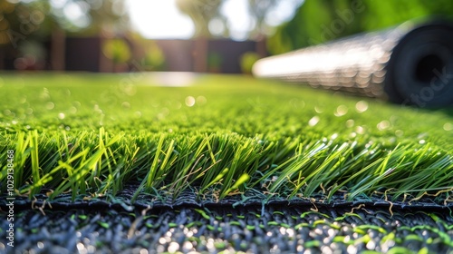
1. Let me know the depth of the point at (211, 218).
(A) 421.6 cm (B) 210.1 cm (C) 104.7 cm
(C)
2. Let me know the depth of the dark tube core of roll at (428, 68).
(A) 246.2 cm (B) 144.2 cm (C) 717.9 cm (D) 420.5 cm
(B)
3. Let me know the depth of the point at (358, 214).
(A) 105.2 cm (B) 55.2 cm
(A)
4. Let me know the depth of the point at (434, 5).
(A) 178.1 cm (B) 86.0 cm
(A)
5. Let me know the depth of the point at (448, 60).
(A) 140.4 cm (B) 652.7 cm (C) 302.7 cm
(A)
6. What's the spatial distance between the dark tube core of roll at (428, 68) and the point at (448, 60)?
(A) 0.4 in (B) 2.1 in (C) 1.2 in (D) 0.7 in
(B)
